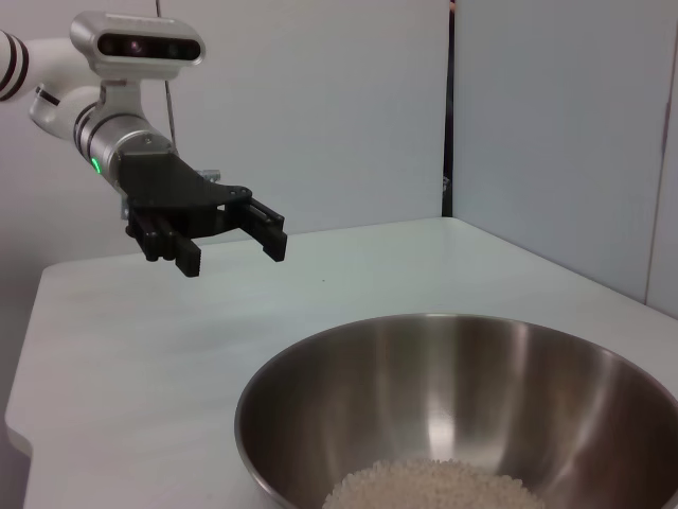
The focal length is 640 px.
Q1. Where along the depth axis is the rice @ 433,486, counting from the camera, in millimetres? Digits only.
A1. 384

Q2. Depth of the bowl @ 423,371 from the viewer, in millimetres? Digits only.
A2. 426

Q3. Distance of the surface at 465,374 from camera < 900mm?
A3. Yes.

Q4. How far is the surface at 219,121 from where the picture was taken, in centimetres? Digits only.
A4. 87.4

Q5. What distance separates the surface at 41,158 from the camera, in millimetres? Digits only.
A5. 807

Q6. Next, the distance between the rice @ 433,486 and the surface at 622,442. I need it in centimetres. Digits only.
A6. 10.9

